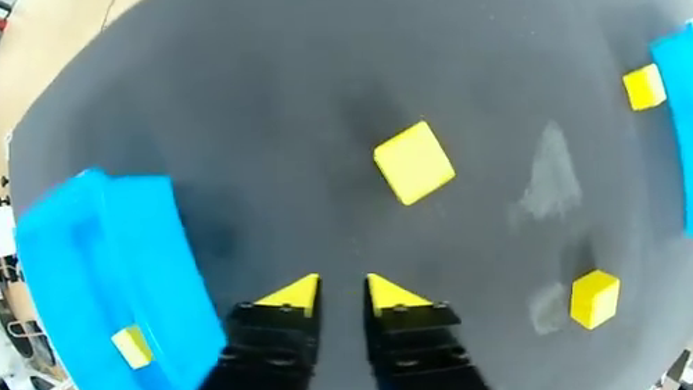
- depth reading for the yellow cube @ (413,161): 13.9 cm
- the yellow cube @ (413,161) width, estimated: 3.1 cm
